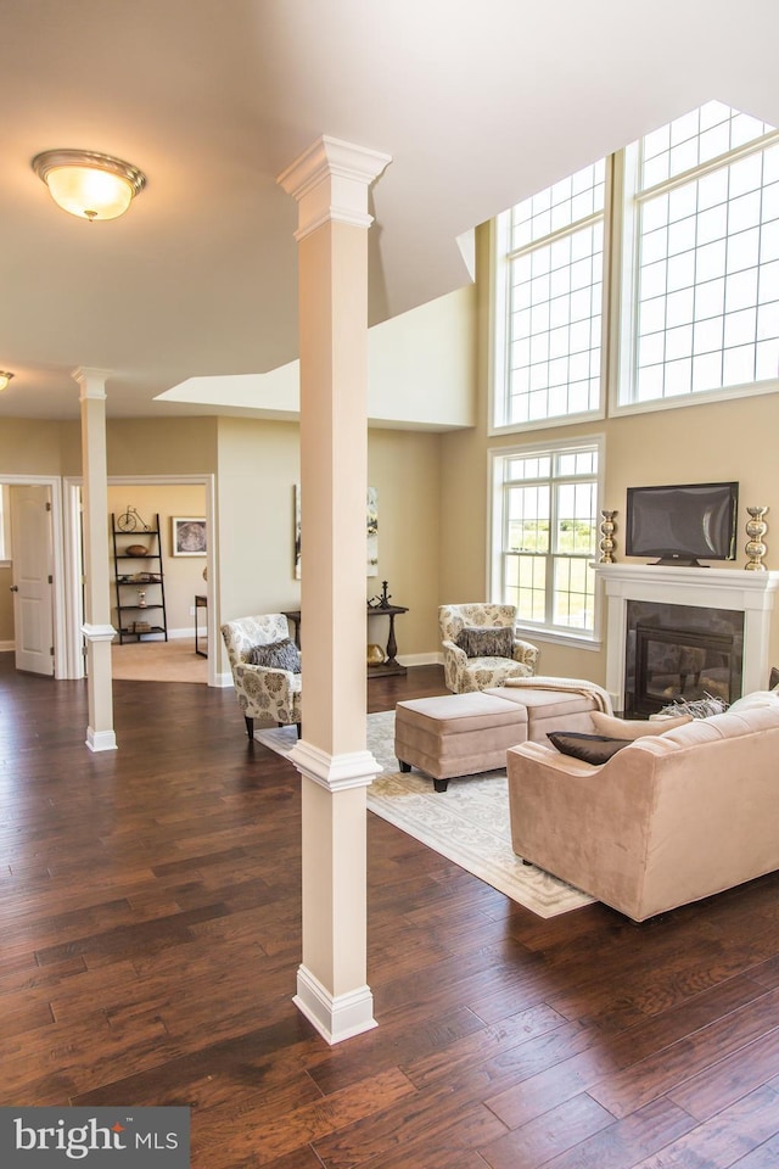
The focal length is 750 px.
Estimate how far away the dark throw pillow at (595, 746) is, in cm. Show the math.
Endpoints: (547, 735), (626, 747)
Real span ~ 34.7 cm
Span in pixels = sqrt((626 - 547)**2 + (747 - 735)**2) = 80 px
Depth = focal length * real span / span in pixels = 750 * 34.7 / 80 = 325.3 cm
